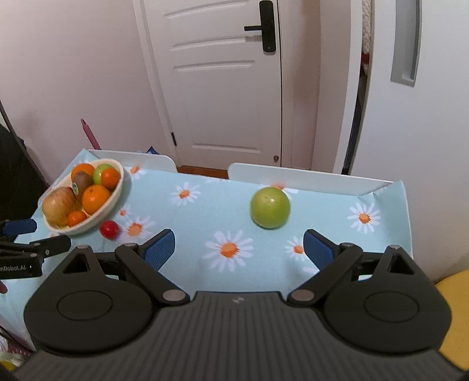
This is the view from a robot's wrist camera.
### If this photo were rotated a quarter turn anticlockwise, which part would the bowl at (106,208) end up in, bottom or top?
A: bottom
B: top
A

### Which side of the bowl at (106,208) do I nudge, right or left, so it ends up closer to the middle of the image?
A: right
B: left
B

